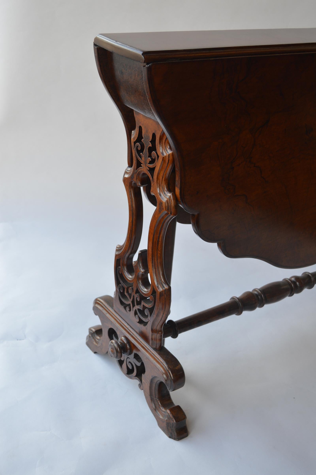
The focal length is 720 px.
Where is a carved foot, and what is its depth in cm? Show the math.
Pixel: (140, 365)
Edge pixels: (95, 301), (186, 435)
Apparent span = √((186 - 95)² + (435 - 301)²) = 162 px
Real span ≈ 31.0 cm
Distance from the camera = focal length × real span / apparent span = 720 × 31.0 / 162 = 137.8 cm
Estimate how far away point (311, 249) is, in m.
1.412
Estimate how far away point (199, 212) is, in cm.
123.3
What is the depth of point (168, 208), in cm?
123.1
